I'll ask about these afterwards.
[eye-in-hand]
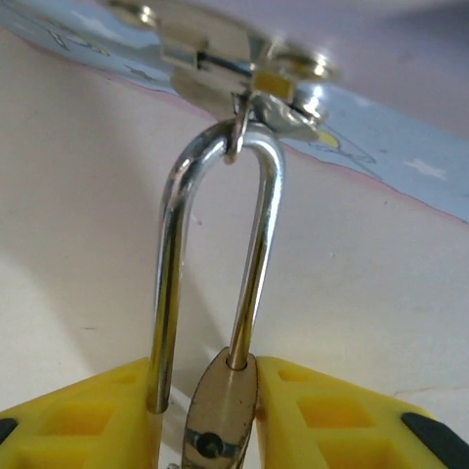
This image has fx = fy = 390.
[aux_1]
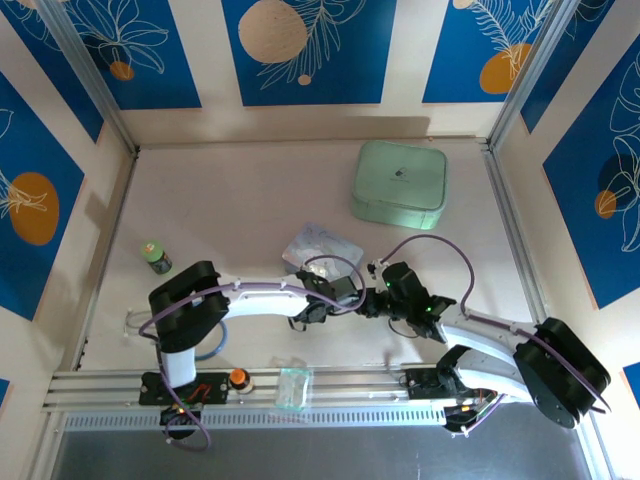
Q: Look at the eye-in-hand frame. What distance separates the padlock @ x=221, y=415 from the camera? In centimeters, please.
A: 8.3 cm.
